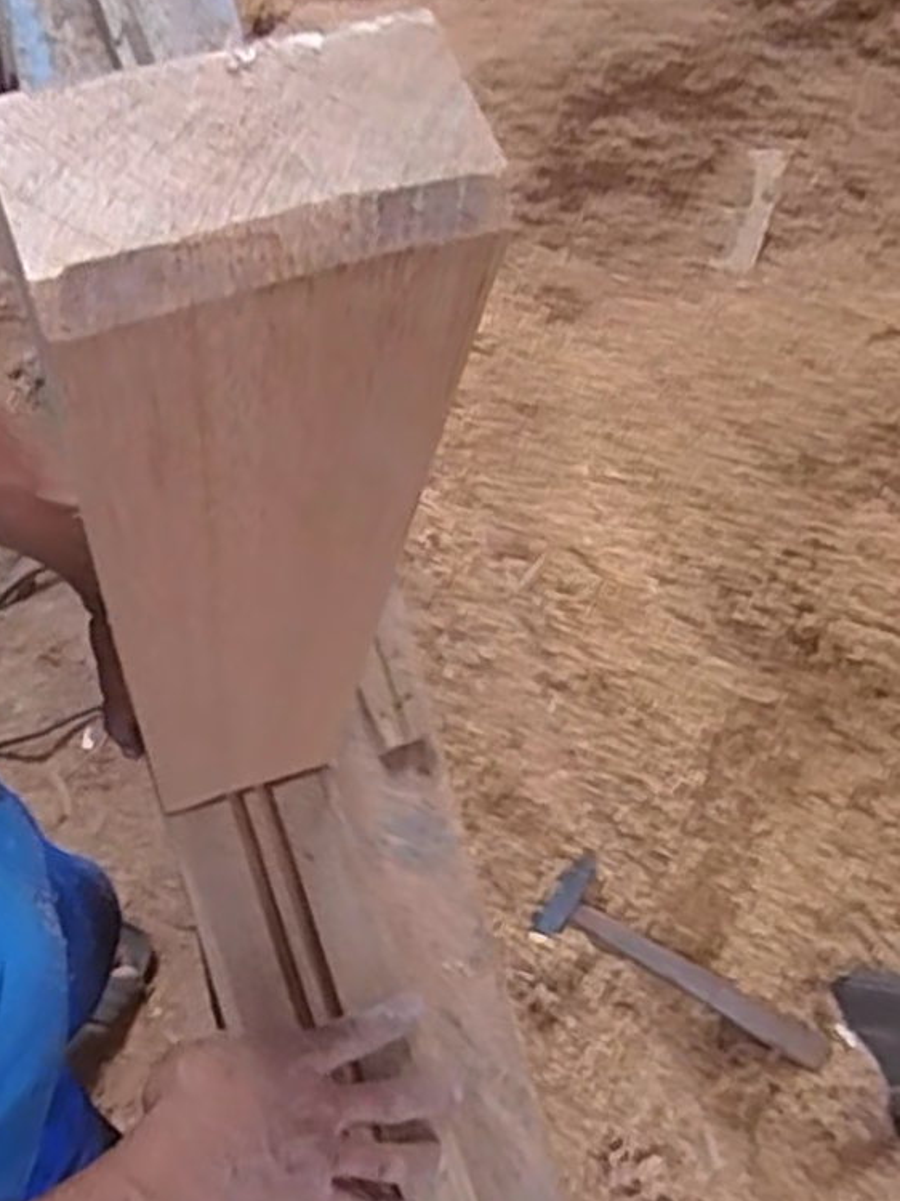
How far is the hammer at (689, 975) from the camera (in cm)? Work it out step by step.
Opposite edges: (538, 906), (829, 1051)
Actual span parallel to the image plane ≈ 27.9 cm
Span in the image = sqrt((829 - 538)^2 + (1051 - 906)^2) = 325 px
Focal length ≈ 1200 px
Depth = focal length * actual span / span in the image = 1200 * 27.9 / 325 = 103.0 cm
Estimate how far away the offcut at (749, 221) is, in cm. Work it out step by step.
Opposite edges: (775, 148), (730, 274)
Actual span parallel to the image plane ≈ 12.2 cm
Span in the image = sqrt((775 - 730)^2 + (274 - 148)^2) = 134 px
Depth = focal length * actual span / span in the image = 1200 * 12.2 / 134 = 109.3 cm
